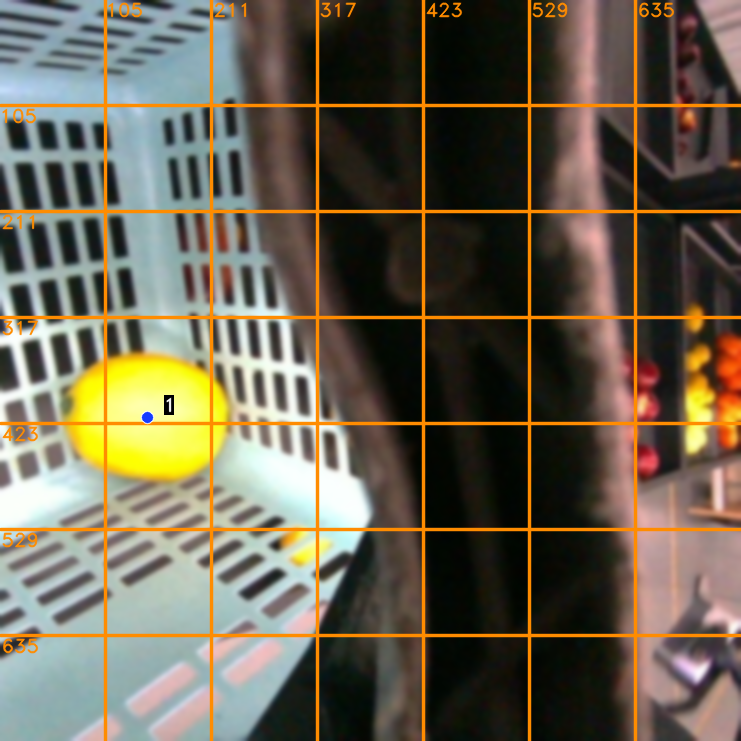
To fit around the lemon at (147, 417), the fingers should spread 81 mm.
